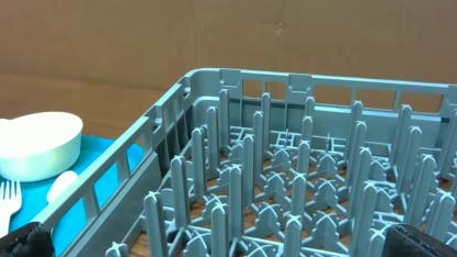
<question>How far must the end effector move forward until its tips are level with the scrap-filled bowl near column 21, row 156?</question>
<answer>26.8 cm</answer>
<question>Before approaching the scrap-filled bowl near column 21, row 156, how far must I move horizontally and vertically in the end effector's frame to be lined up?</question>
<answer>left 22.2 cm, down 14.0 cm</answer>
